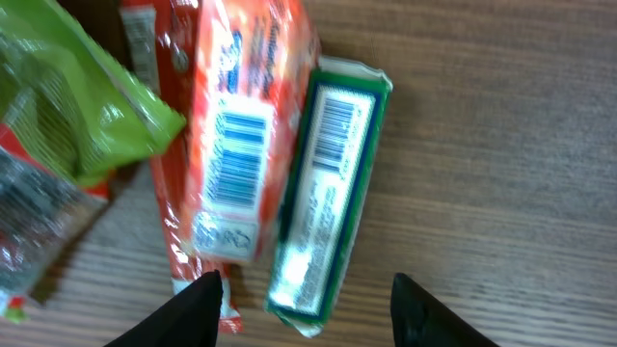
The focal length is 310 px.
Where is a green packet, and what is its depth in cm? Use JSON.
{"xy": [350, 87], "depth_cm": 9.5}
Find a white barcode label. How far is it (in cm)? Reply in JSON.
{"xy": [138, 15], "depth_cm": 11.9}
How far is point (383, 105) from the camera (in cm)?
9.5
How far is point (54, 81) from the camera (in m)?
0.110
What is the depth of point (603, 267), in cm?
13.9
